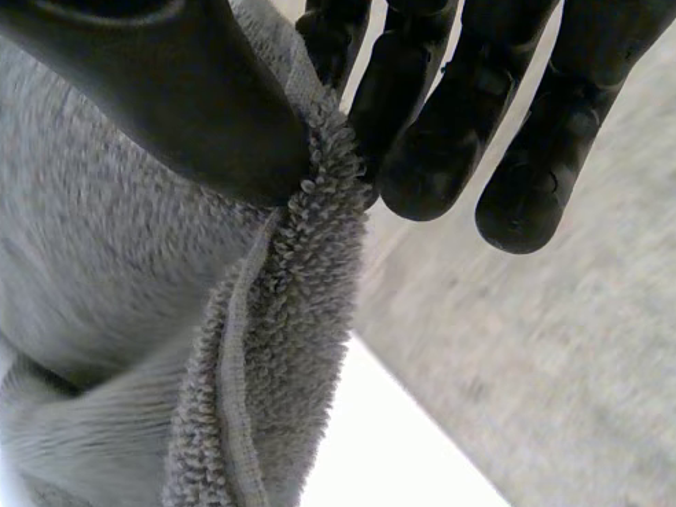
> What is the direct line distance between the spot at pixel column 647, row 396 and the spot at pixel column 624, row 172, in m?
0.24 m
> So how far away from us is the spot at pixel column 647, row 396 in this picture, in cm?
57 cm
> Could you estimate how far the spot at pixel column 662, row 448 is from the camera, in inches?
22 in
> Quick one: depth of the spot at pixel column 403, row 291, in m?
0.71 m
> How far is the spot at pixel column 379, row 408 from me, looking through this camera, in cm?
65 cm
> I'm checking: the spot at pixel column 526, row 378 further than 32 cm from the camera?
Yep
